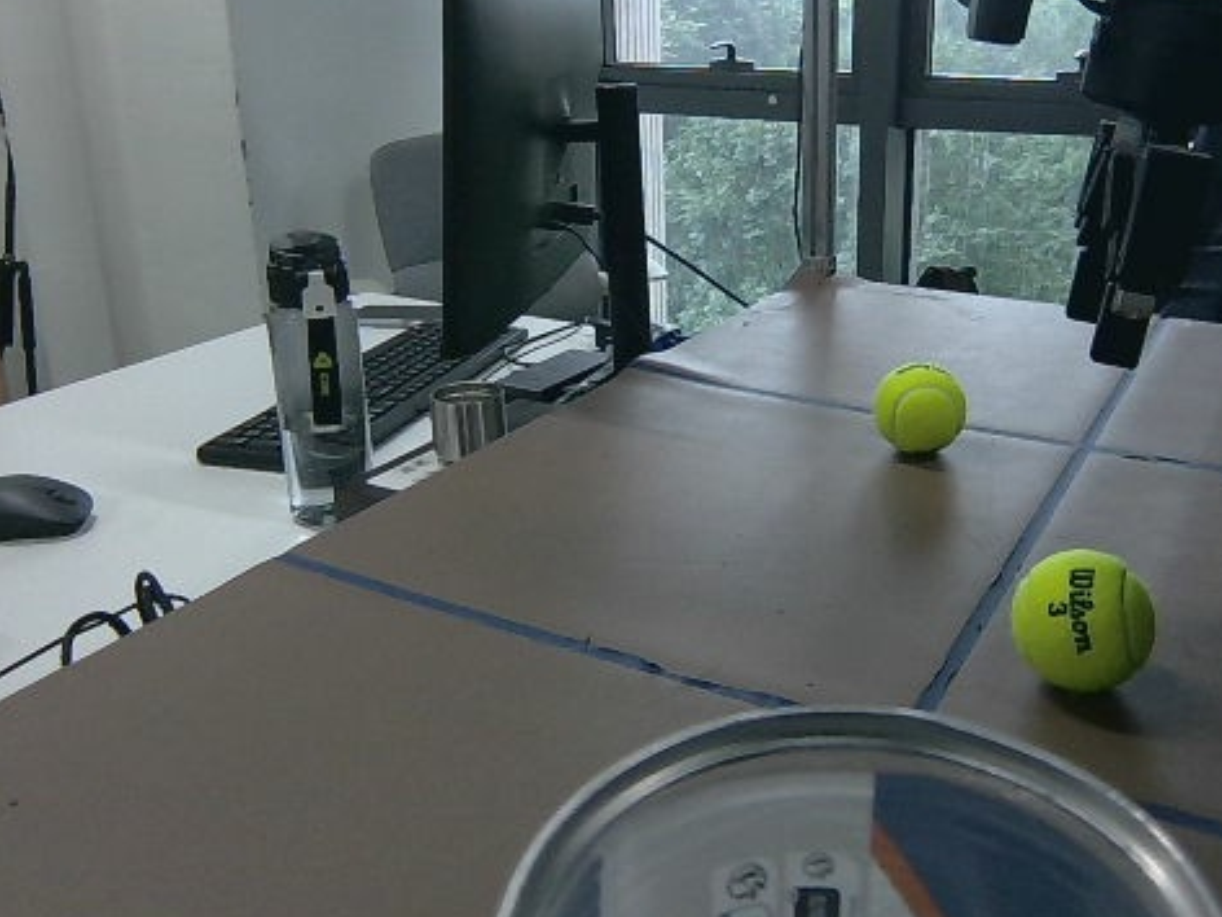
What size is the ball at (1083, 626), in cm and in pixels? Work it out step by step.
Physical size ≈ 6.6 cm
Endpoints: (1083, 550), (1083, 690)
Size in pixels = 690 − 550 = 140 px
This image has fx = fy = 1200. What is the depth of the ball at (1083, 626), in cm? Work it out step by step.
Depth = focal length × physical size ÷ size in pixels = 1200 × 6.6 ÷ 140 = 56.6 cm
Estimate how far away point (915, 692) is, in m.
0.60
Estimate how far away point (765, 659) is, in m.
0.62
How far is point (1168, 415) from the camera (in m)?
0.97
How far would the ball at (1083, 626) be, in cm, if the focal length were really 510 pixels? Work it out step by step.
Depth = focal length × physical size ÷ size in pixels = 510 × 6.6 ÷ 140 = 24.0 cm
